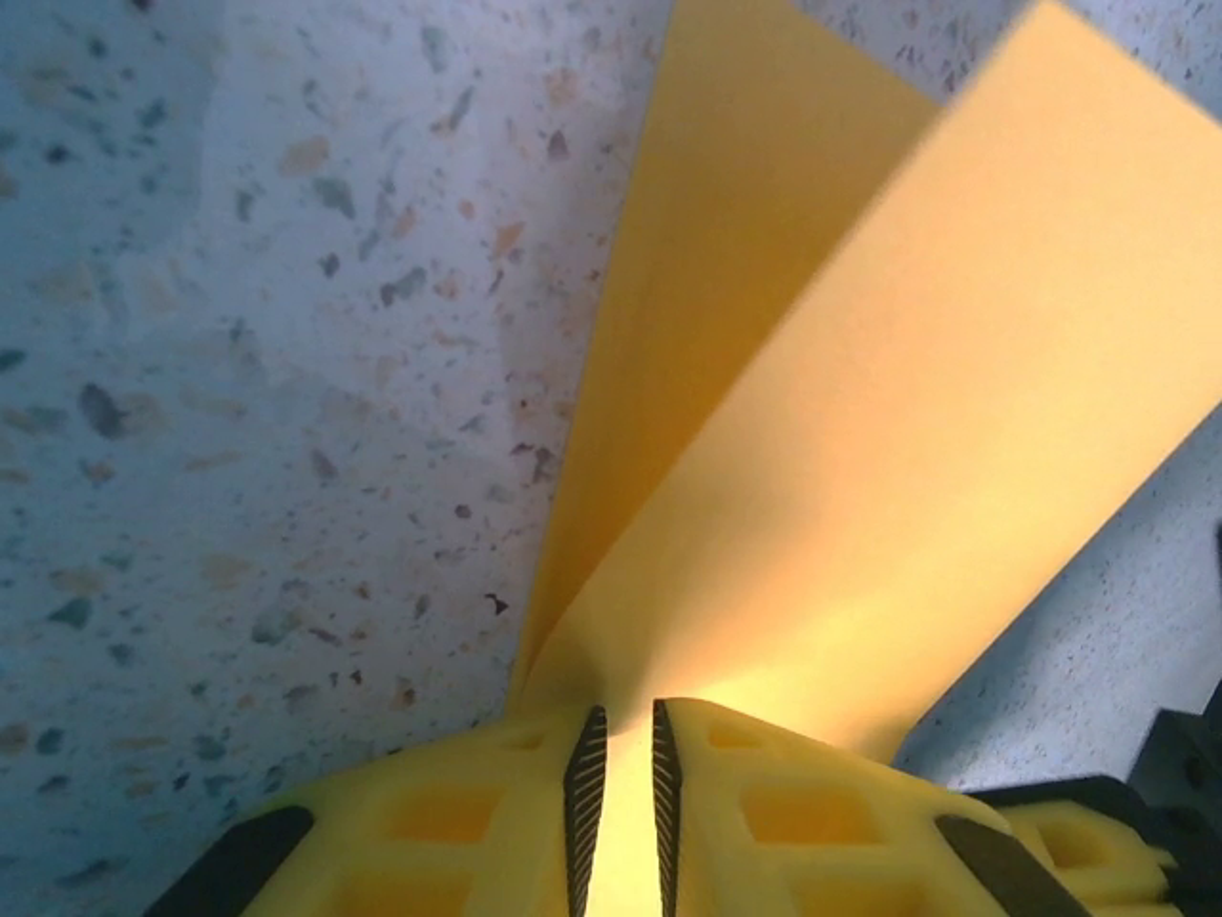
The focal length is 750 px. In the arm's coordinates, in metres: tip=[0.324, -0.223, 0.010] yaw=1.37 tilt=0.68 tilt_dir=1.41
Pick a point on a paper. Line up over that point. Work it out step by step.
Paper: pixel (841, 440)
Where the gripper would land: (615, 725)
Offset right in the image ≈ 0.036 m
Offset up in the image ≈ 0.030 m
Image right, in the arm's axes = (cos(yaw), sin(yaw)) = (cos(1.37), sin(1.37)) = (0.199, 0.980)
Image up, in the arm's axes = (-sin(yaw), cos(yaw)) = (-0.980, 0.199)
Move = offset right * image right + offset up * image up = 0.036 * (0.199, 0.980) + 0.030 * (-0.980, 0.199) = (-0.022, 0.041) m
Target = tip + move = (0.324, -0.223) + (-0.022, 0.041) = (0.302, -0.182) m
Length of the move = sqrt((-0.022)^2 + 0.041^2) = 0.047 m
Already lined up (within 0.02 m)? 0.047 >= 0.02, so no
